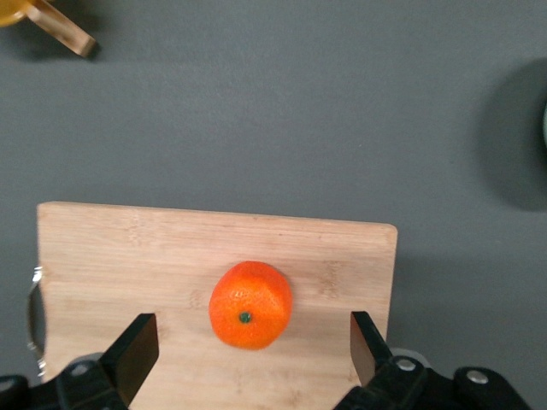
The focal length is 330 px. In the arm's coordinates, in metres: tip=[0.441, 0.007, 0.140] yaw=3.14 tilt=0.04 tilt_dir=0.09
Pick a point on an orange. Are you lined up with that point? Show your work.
Orange: at (250, 305)
Going straight down, the gripper lands at: (269, 270)
Offset right in the image ≈ -0.013 m
Offset up in the image ≈ -0.019 m
Image right, in the arm's axes = (cos(yaw), sin(yaw)) = (cos(3.14), sin(3.14)) = (-1.000, 0.002)
Image up, in the arm's axes = (-sin(yaw), cos(yaw)) = (-0.002, -1.000)
Move = offset right × image right + offset up × image up = -0.013 × (-1.000, 0.002) + (-0.019) × (-0.002, -1.000) = (0.013, 0.019) m
New position = tip + move = (0.441, 0.007) + (0.013, 0.019) = (0.454, 0.026) m
Distance to move = √(0.013² + 0.019²) = 0.023 m
Lined up (within 0.02 m)? 0.023 ≥ 0.02, so no
